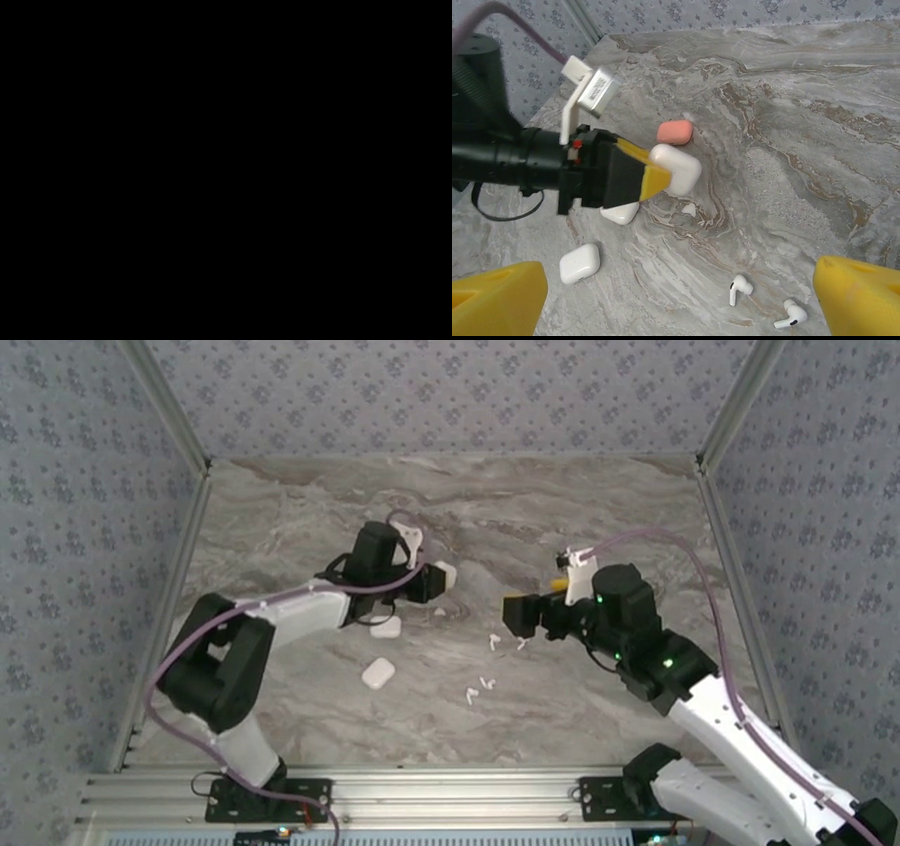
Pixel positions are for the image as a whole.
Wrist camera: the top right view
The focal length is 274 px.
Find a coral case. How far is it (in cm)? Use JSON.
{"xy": [674, 132], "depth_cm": 44.3}
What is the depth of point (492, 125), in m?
0.217
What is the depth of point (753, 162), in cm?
38.1
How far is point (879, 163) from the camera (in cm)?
31.8
